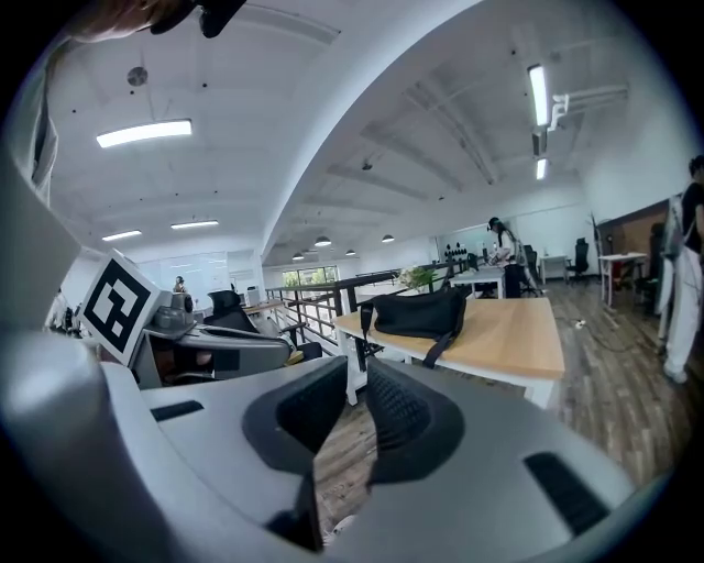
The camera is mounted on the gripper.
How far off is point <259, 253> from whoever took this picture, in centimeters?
Roughly 490.6 centimeters.
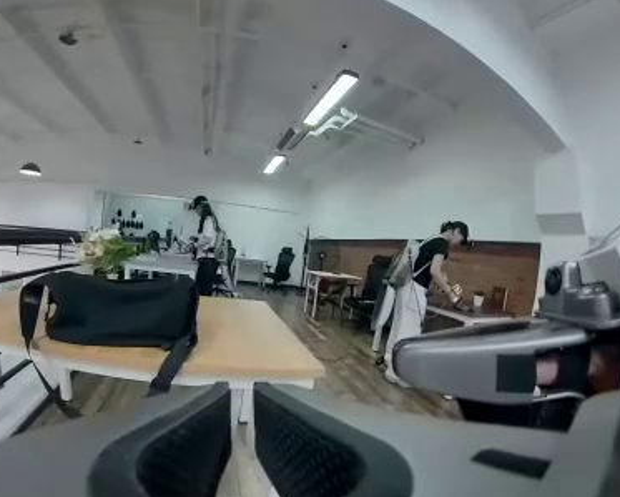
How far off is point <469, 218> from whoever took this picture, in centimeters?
Roughly 280.1 centimeters.
